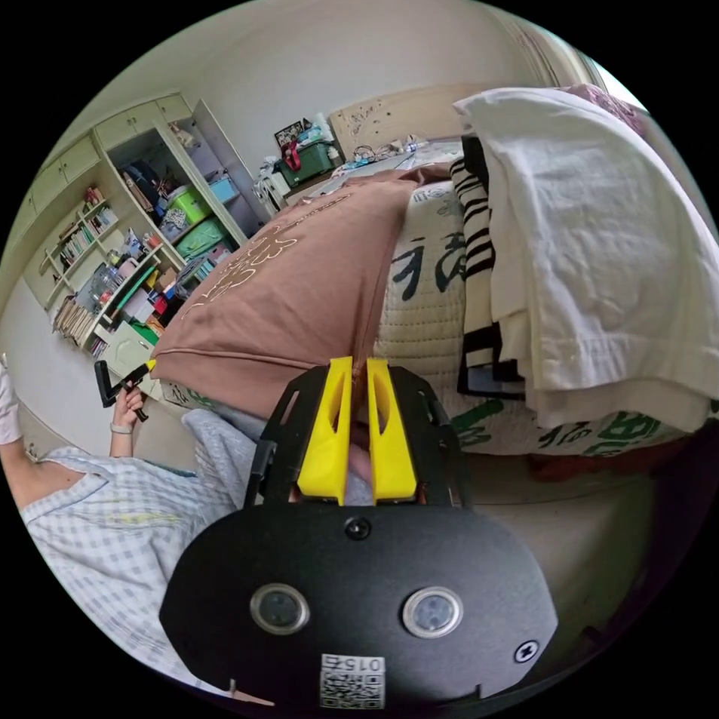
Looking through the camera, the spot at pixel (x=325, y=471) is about 6 cm away.
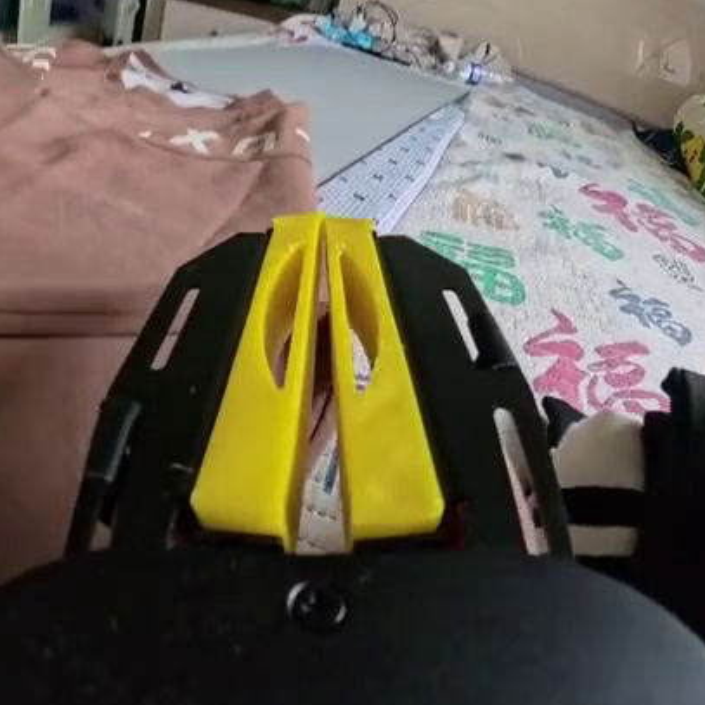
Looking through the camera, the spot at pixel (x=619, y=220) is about 61 cm away.
